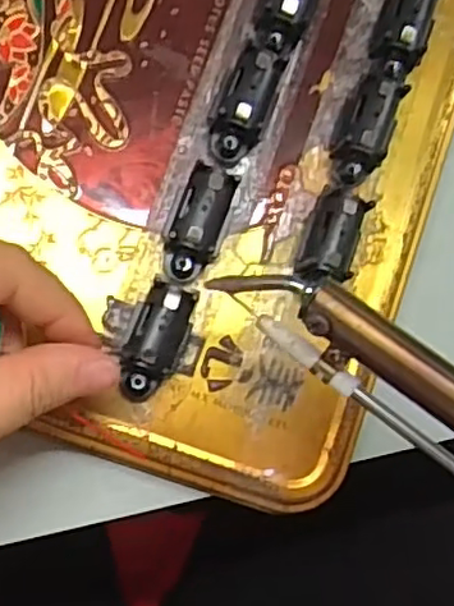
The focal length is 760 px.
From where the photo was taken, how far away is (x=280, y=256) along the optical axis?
242mm

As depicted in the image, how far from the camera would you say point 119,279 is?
233 mm

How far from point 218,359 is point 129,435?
0.036 metres

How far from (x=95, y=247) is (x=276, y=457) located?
0.086 metres

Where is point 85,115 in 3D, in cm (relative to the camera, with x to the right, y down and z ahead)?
(-4.4, -5.7, 23.8)

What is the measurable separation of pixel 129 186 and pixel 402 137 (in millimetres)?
92

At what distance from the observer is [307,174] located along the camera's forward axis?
9.76 inches

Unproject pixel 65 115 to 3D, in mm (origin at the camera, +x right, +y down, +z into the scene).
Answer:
(-50, -57, 237)

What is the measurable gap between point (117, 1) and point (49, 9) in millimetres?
21

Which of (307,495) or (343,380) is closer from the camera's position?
(343,380)

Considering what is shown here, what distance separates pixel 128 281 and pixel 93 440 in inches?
1.95

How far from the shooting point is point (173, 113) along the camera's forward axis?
0.243m

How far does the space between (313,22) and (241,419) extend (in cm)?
13.1

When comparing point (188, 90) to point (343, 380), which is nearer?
point (343, 380)

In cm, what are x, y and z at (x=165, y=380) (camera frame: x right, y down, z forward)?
(-1.9, 2.4, 23.1)

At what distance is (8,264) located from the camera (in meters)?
0.181

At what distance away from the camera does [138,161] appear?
0.785ft

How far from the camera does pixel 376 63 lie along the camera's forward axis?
0.255 m

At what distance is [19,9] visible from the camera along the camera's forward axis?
239 millimetres

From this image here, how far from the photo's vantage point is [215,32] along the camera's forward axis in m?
0.250
